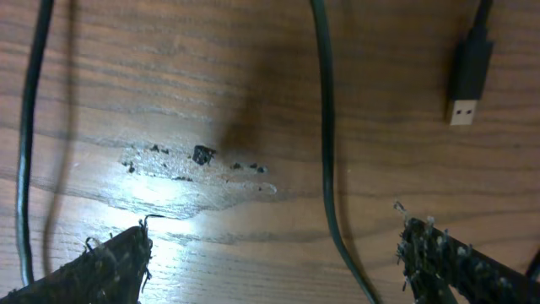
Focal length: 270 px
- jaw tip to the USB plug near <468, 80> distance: 12.6 cm
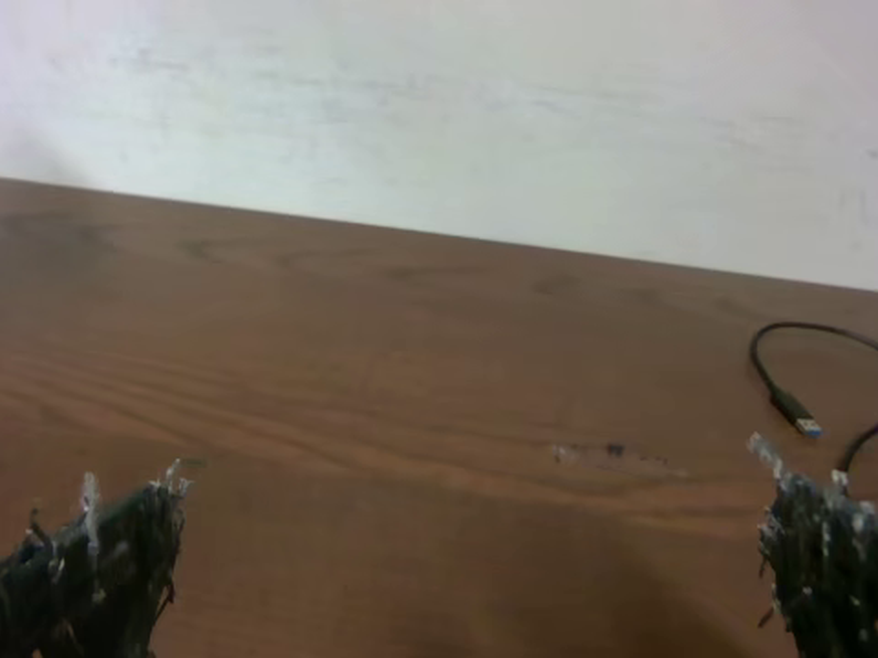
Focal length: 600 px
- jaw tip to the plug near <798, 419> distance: 37.7 cm
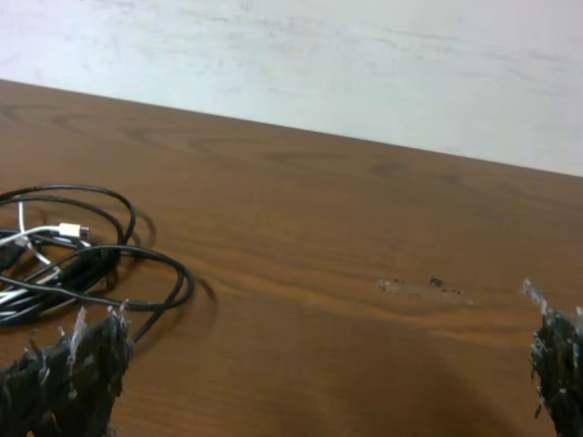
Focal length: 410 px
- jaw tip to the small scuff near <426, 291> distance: 27.5 cm
